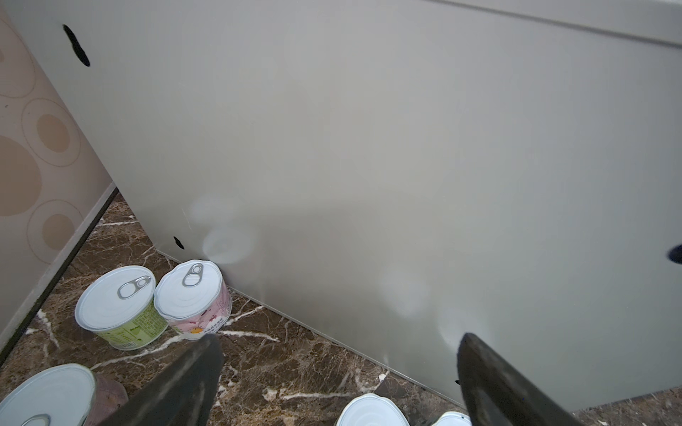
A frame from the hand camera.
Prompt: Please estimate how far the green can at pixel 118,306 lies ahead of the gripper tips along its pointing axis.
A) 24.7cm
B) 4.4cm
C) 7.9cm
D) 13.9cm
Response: D

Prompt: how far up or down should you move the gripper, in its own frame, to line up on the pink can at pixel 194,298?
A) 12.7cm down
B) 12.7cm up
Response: A

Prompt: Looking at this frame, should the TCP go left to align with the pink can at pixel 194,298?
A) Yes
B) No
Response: A

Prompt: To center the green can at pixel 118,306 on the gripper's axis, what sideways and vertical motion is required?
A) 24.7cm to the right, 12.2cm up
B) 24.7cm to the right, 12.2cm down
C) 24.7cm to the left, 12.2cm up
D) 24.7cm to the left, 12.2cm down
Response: D

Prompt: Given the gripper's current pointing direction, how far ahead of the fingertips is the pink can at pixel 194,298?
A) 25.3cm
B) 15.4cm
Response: B

